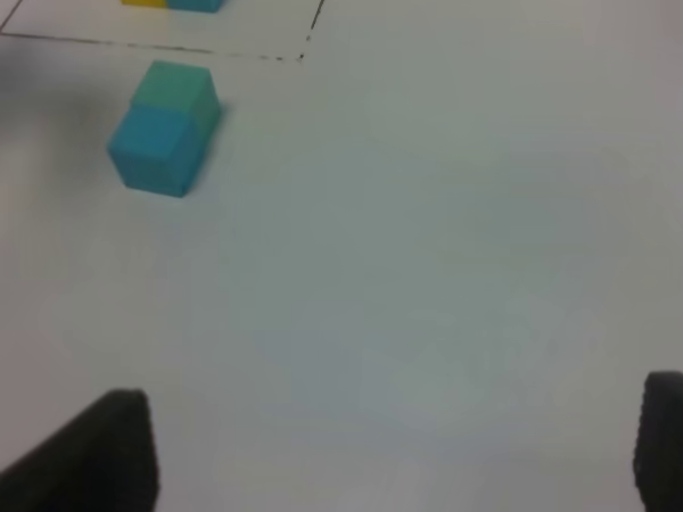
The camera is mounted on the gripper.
Input: Which side of the fingers is the gripped cube at (157, 147) on, and how far over?
Output: Left: 0.116 m
Input: How much approach distance remains between the fingertips and the gripped cube at (157, 147)?
Output: 0.301 m
Input: Determine how far the end effector tips are from the teal block at (183, 88).
Output: 0.355 m
